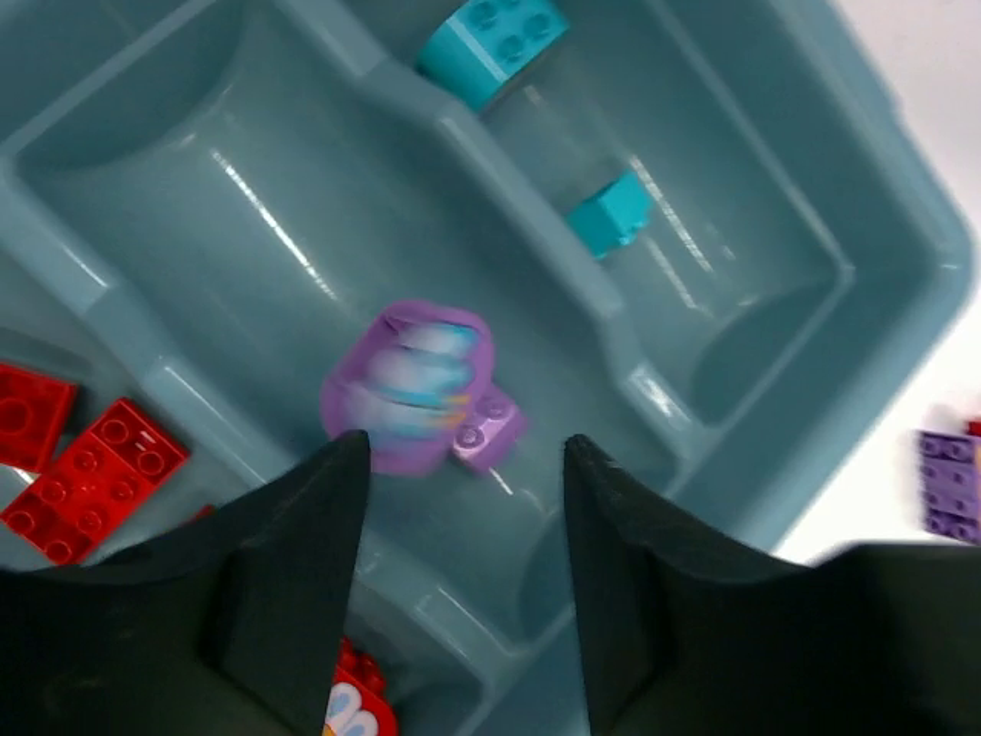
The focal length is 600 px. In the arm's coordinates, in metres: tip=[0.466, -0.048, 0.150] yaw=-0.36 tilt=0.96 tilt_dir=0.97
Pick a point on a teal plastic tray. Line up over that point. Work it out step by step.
Teal plastic tray: at (236, 175)
Spot straight below the gripper: (443, 440)
Gap right in the picture ≈ -0.062 m
Gap up in the picture ≈ 0.100 m
Picture right, in the arm's axes = (cos(yaw), sin(yaw)) = (cos(-0.36), sin(-0.36)) = (0.936, -0.352)
Picture up, in the arm's axes = (-sin(yaw), cos(yaw)) = (0.352, 0.936)
Move = gap right · picture right + gap up · picture up = -0.062 · (0.936, -0.352) + 0.100 · (0.352, 0.936) = (-0.023, 0.115) m
Target = tip + move = (0.466, -0.048) + (-0.023, 0.115) = (0.443, 0.067) m
Length of the move = √((-0.023)² + 0.115²) = 0.117 m
Lined up to begin with (within 0.02 m)? 0.117 ≥ 0.02, so no
